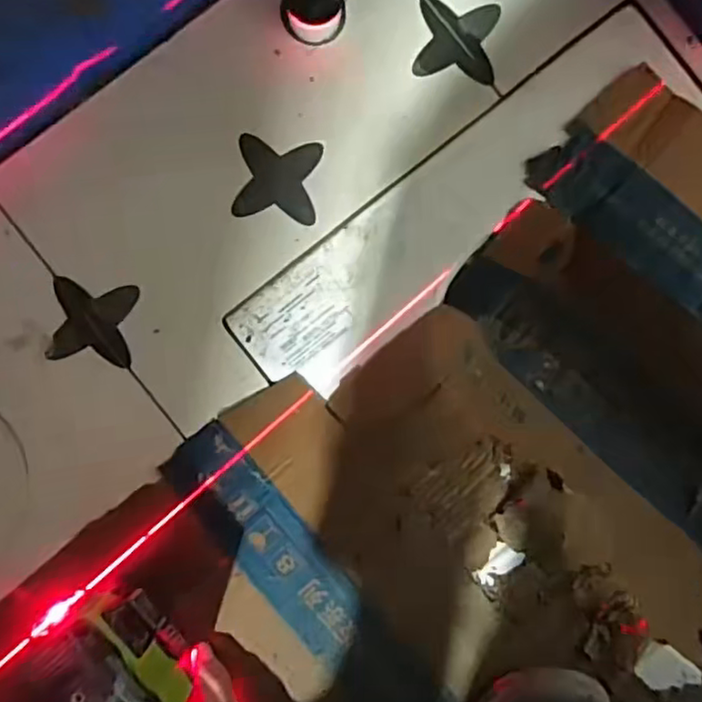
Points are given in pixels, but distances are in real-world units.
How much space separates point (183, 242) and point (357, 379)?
0.284 m

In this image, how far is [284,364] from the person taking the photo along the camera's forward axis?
21.94 inches

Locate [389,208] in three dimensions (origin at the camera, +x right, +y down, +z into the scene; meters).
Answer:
(0.034, -0.124, 0.571)

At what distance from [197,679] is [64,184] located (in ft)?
1.468

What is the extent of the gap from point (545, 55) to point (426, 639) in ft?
1.689

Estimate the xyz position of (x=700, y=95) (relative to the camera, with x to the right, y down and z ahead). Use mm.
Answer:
(307, -224, 577)

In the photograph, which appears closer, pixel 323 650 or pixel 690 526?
pixel 323 650

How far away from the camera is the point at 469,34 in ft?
1.908

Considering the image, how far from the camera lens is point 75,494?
573 mm

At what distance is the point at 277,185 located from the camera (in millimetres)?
564

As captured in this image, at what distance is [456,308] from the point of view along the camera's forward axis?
599 millimetres

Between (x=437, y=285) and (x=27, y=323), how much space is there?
1.161ft

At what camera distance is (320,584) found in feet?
1.763

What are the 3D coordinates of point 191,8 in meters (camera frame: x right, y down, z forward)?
(-0.137, -0.292, 0.566)

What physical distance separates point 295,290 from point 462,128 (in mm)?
205

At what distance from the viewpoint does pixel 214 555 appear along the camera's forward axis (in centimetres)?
53.3

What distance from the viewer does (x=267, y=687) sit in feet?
1.727

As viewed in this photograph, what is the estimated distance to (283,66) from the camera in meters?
0.575

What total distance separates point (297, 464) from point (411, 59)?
0.366 meters

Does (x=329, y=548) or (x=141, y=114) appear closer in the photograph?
(x=329, y=548)
